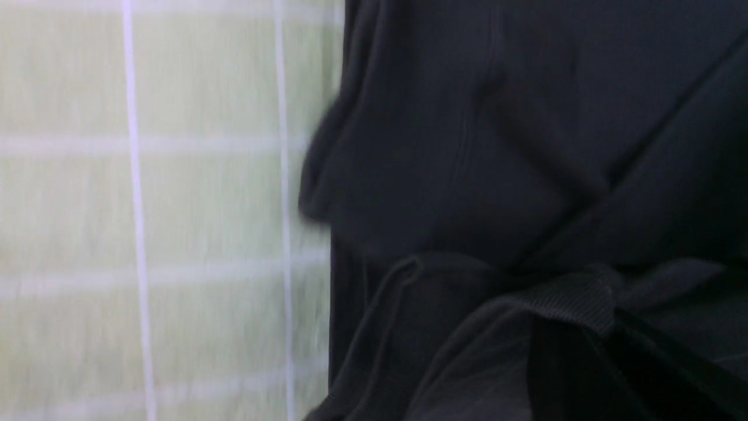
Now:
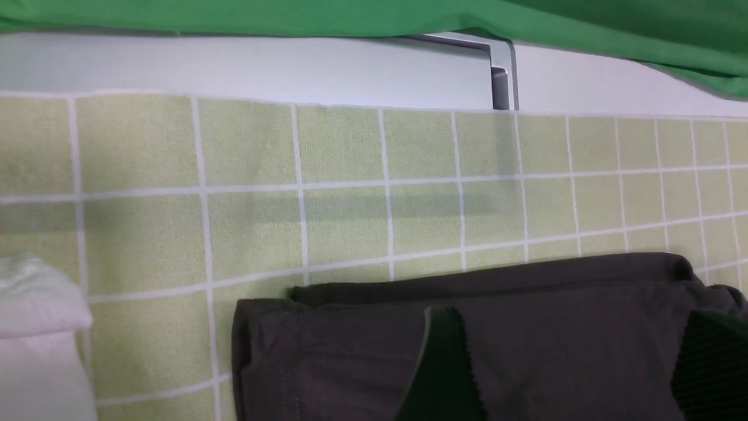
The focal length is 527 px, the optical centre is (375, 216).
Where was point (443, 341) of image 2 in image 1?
on the gripper
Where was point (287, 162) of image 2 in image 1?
out of view
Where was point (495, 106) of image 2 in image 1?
out of view
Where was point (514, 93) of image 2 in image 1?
out of view
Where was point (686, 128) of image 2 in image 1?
out of view
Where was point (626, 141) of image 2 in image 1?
out of view
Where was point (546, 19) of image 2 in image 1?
out of view
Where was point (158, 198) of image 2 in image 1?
out of view
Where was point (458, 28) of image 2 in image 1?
out of view
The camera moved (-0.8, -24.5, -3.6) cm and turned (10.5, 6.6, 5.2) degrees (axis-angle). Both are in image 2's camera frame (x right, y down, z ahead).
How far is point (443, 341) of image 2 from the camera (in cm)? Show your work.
In image 1: it moves with the camera, so can't triangulate
Estimated depth ≈ 9.7 cm
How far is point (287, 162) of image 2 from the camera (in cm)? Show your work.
In image 1: out of view, so can't triangulate
Estimated depth ≈ 23.6 cm
